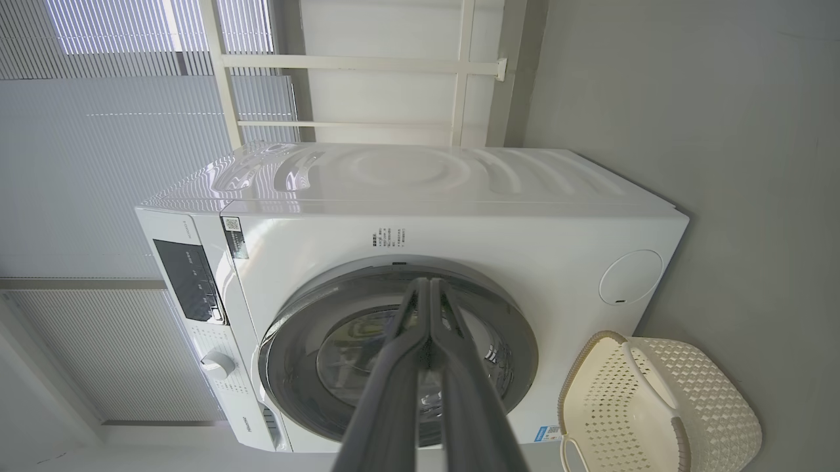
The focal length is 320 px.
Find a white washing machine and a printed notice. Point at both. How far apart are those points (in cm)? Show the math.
White washing machine: pixel (296, 233), depth ≈ 43.6 cm
Printed notice: pixel (389, 236), depth ≈ 44.7 cm
Offset in the image plane ≈ 12.5 cm
Depth offset = 44.7 - 43.6 = 1.1 cm
Distance = sqrt(offset in the image plane^2 + depth offset^2) = sqrt(12.5^2 + 1.1^2) = 12.5 cm
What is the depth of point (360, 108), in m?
1.074
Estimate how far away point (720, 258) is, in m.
0.439
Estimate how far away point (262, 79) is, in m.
1.035
